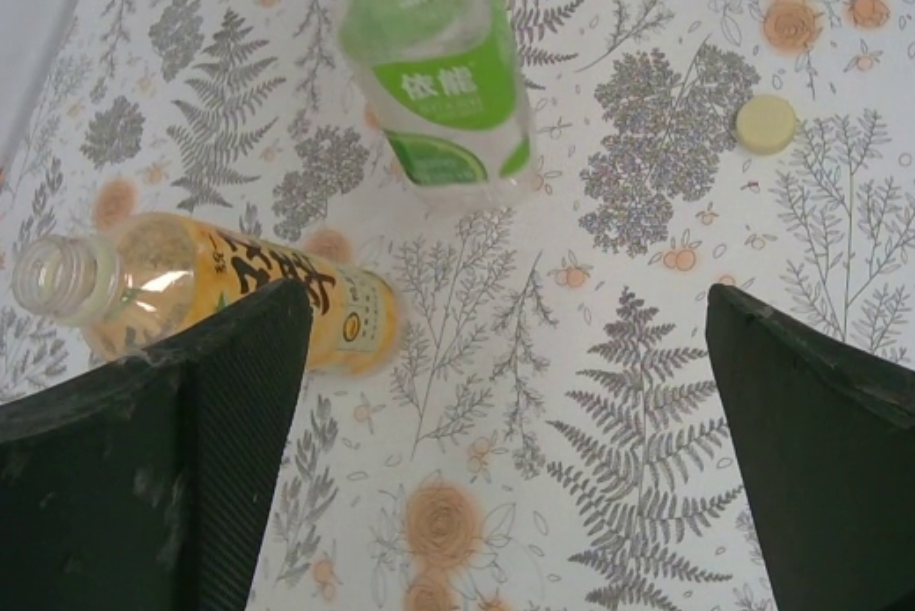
Input: Please state how far the bottle located at (139,282) has to travel left/right, up/down and forward/back, in directions relative to the camera, to get to the yellowish cap located at (764,120). Use mm. Use signs: + is right and down and forward.
Output: 268, -73, 113
Input: Robot gripper fingers open to 15 mm: is the yellowish cap located at (764,120) narrow enough to fit between them? Return a boolean.
Output: False
